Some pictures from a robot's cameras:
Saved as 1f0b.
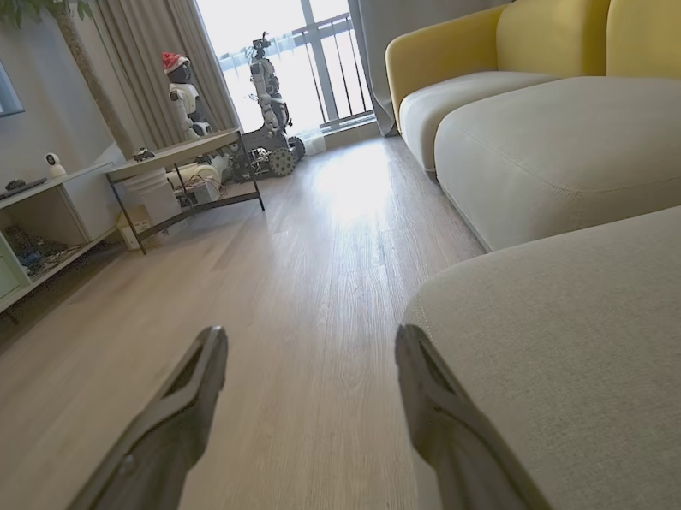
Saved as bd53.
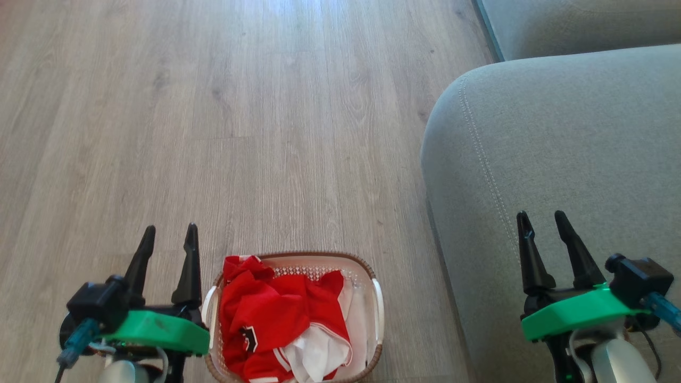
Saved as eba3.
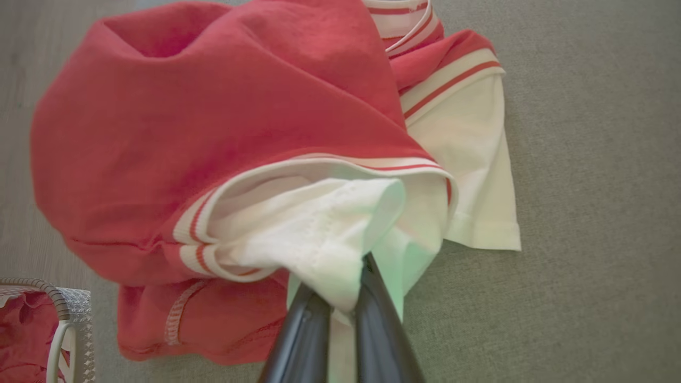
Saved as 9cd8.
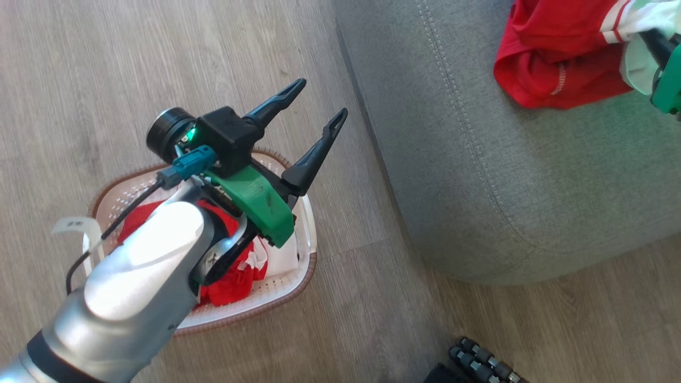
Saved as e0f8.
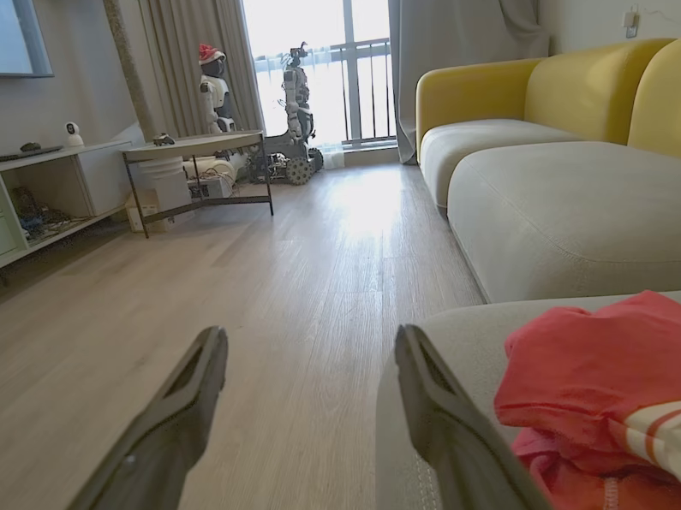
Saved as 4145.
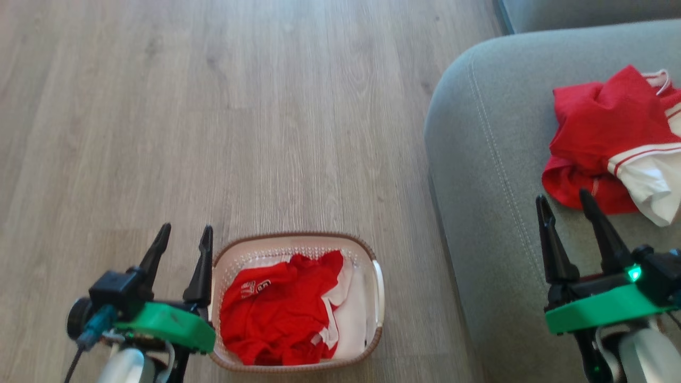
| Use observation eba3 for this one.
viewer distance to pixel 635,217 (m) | 0.2 |
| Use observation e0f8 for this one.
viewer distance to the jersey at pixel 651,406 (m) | 0.2 |
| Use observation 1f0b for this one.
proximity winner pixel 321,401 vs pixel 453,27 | pixel 321,401 |
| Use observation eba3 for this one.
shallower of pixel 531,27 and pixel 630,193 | pixel 630,193 |
